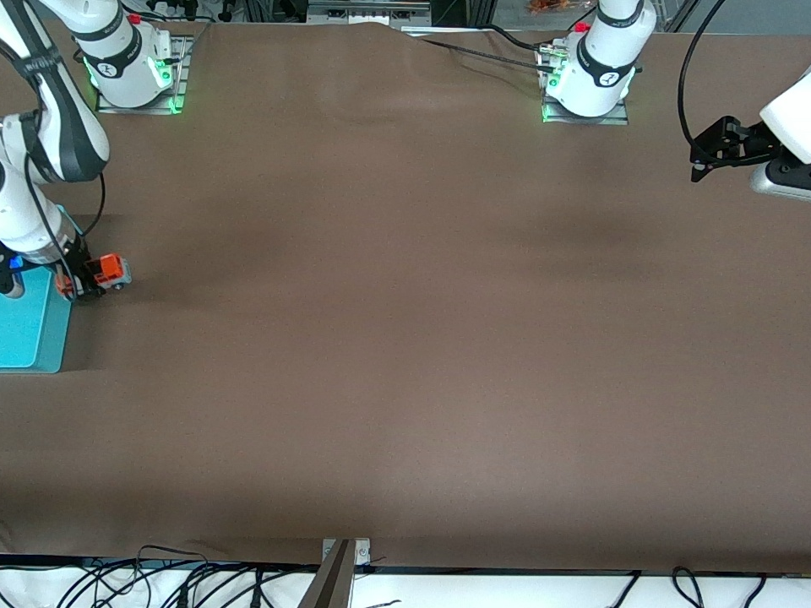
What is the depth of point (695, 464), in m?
1.01
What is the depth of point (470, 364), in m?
1.07
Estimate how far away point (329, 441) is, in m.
1.02
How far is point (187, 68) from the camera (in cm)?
129.7
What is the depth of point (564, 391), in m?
1.05
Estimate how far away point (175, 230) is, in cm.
116.1
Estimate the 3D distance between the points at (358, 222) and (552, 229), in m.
0.41
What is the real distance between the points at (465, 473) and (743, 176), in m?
0.89
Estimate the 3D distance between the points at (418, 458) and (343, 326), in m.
0.29
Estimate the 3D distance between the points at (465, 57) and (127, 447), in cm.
111.7
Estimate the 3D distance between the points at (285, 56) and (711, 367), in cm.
112.8
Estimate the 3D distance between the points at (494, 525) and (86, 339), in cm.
84.8
